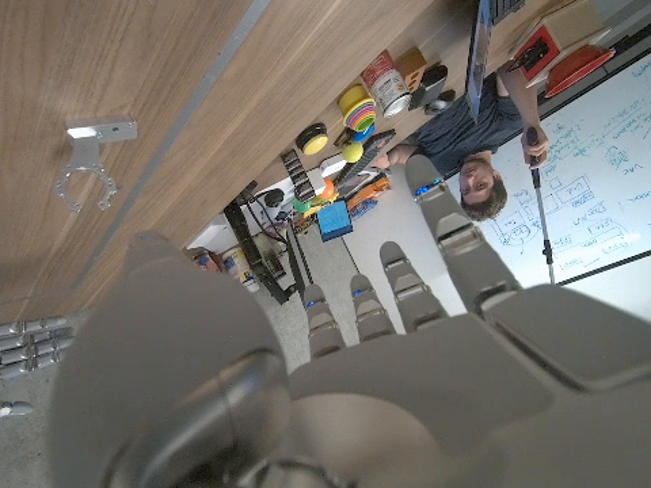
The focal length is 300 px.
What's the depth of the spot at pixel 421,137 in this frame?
About 1.495m
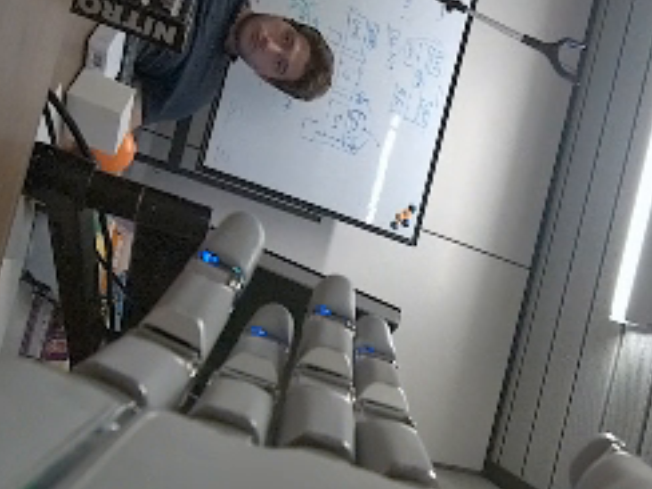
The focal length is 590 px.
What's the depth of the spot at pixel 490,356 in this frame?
About 2.523m
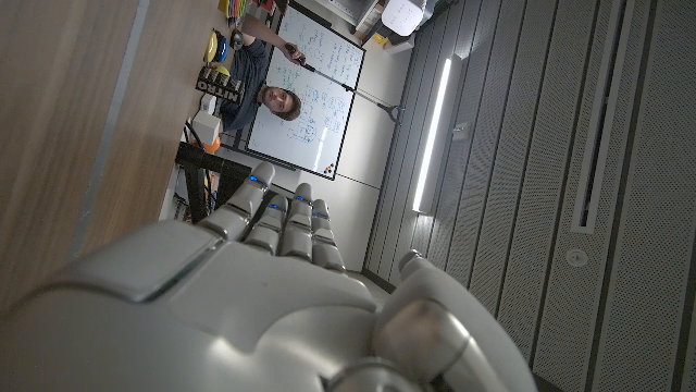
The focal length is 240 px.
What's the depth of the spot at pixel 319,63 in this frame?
About 2.116m
